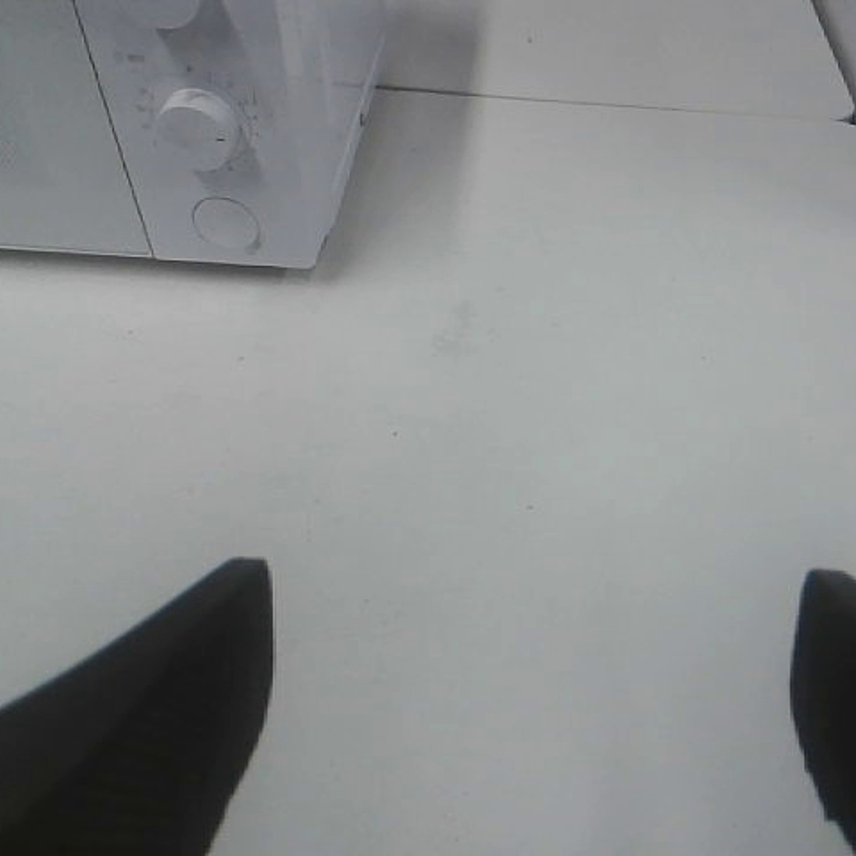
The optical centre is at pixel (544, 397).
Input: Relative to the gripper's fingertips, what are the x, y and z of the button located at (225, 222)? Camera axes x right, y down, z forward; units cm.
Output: (-17.7, -12.7, 37.6)
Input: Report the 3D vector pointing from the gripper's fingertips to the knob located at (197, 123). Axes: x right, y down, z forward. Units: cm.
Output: (-16.9, -16.3, 31.7)
